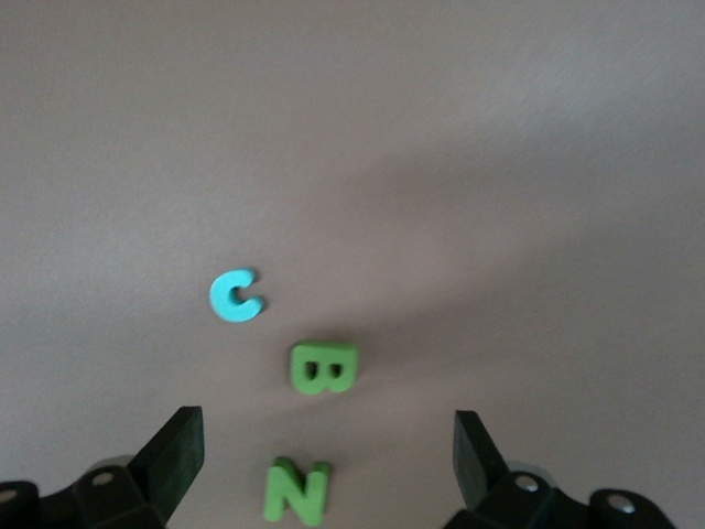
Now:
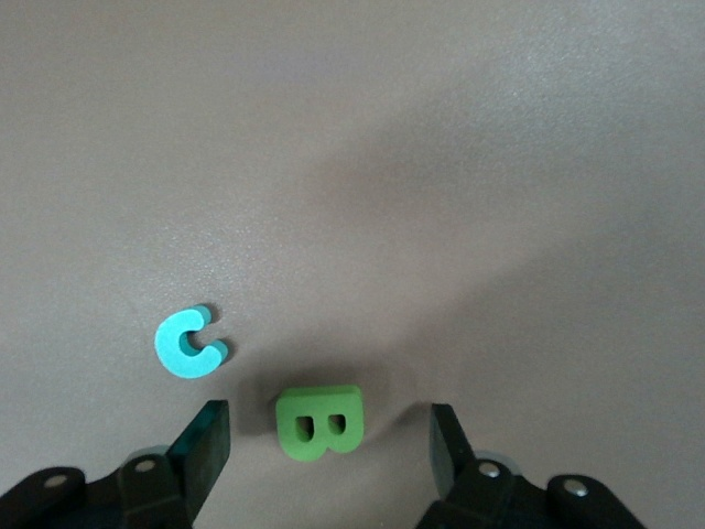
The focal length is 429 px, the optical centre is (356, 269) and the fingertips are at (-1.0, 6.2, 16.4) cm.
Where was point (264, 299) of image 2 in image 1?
[297, 270]
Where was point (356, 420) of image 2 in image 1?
[350, 370]
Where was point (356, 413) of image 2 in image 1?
[351, 365]
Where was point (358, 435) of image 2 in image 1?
[350, 381]
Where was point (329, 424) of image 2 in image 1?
[330, 370]
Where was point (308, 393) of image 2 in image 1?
[318, 346]
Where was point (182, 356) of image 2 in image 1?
[228, 304]
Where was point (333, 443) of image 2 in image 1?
[330, 384]
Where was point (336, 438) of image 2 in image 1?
[333, 380]
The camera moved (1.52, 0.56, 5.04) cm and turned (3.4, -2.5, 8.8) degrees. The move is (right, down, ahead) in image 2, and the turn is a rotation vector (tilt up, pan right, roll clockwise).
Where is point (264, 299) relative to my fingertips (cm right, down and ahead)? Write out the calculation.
In image 1: (297, 270)
Lens distortion: small
Corrected for the turn = (297, 270) rotated by (-3.4, 2.5, -8.8) degrees = (319, 303)
Parallax in x = 319 - 264 = 55 px
Pixels from centre = 319 - 356 = -37 px
Depth = (focal length * move right - pixels from centre * move ahead) / parallax = (429 * 1.52 - (-37) * 5.04) / 55 = (652.08 - (-186.48)) / 55 = 838.56 / 55 = 15.2 cm
Right of the camera = (x - centre x) * depth / focal length = (264 - 356) * 15.2 / 429 = -3.3 cm
Down from the camera = (y - centre y) * depth / focal length = (299 - 269) * 15.2 / 429 = 1.1 cm
Offset = (right, down, depth) - fingertips = (-3.3, 1.1, 15.2) - (-1.0, 6.2, 16.4) = (-2.3, -5.1, -1.2) cm
Would the fingertips close on that exact spot? no
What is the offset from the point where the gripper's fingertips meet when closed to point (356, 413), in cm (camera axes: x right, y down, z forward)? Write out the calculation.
In image 1: (351, 365)
Lens distortion: small
Corrected for the turn = (351, 365) rotated by (-3.4, 2.5, -8.8) degrees = (387, 390)
Parallax in x = 387 - 356 = 31 px
Pixels from centre = 387 - 356 = 31 px
Depth = (focal length * move right - pixels from centre * move ahead) / parallax = (429 * 1.52 - 31 * 5.04) / 31 = (652.08 - 156.24) / 31 = 495.84 / 31 = 16.0 cm
Right of the camera = (x - centre x) * depth / focal length = (356 - 356) * 16.0 / 429 = 0.0 cm
Down from the camera = (y - centre y) * depth / focal length = (413 - 269) * 16.0 / 429 = 5.4 cm
Offset = (right, down, depth) - fingertips = (0.0, 5.4, 16.0) - (-1.0, 6.2, 16.4) = (1.0, -0.8, -0.4) cm
Would the fingertips close on that exact spot? yes
